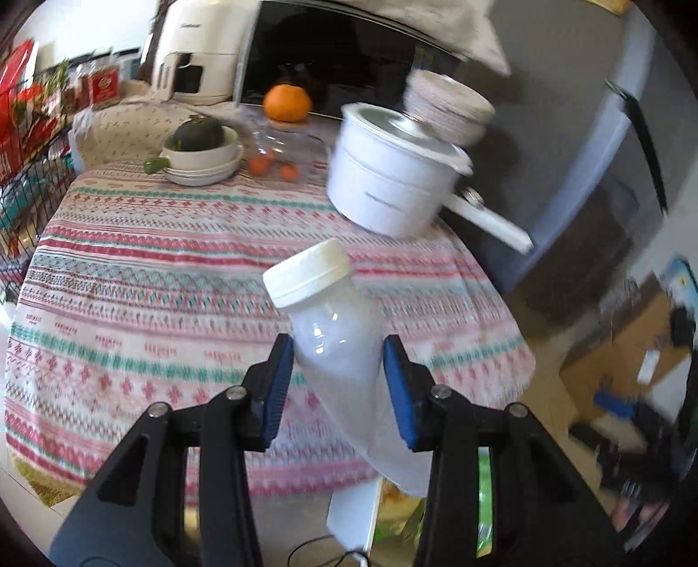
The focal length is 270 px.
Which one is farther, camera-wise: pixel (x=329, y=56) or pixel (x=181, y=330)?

pixel (x=329, y=56)

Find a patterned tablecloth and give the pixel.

(x=153, y=271)

